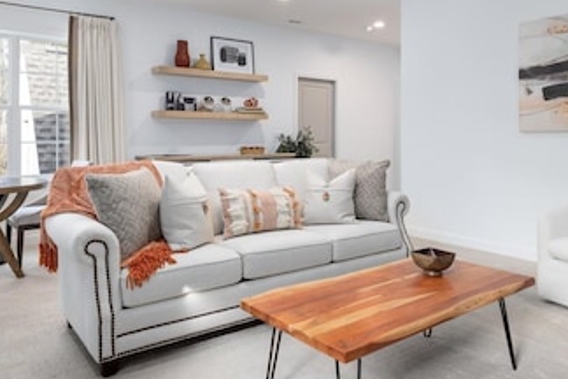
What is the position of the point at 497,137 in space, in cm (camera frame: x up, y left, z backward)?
(50, -200, -438)

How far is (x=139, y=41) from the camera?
549cm

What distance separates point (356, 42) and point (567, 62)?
13.1ft

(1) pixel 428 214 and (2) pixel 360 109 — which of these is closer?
(1) pixel 428 214

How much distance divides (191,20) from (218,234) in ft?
11.7

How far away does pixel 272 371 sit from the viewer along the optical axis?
83.1 inches

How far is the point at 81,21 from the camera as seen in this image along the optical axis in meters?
5.05

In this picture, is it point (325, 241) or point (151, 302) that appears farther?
point (325, 241)

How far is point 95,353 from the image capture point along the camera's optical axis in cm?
240

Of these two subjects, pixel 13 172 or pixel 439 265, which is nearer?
pixel 439 265

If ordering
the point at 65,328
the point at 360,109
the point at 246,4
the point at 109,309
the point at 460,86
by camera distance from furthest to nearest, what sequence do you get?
the point at 360,109, the point at 246,4, the point at 460,86, the point at 65,328, the point at 109,309

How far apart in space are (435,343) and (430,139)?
2845mm

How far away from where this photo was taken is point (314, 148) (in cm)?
699

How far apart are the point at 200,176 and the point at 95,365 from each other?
1333 millimetres

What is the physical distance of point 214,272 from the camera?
2693 millimetres

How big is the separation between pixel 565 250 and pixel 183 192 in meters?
2.41

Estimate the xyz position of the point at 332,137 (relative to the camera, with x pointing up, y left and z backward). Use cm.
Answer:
(83, -75, -732)

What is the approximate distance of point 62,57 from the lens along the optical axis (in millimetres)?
5189

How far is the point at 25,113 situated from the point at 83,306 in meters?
3.42

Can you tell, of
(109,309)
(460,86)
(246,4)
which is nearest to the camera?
(109,309)

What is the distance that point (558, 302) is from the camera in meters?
3.11

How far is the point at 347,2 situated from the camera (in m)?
5.35

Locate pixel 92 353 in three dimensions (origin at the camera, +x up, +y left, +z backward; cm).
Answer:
(-75, 89, -243)
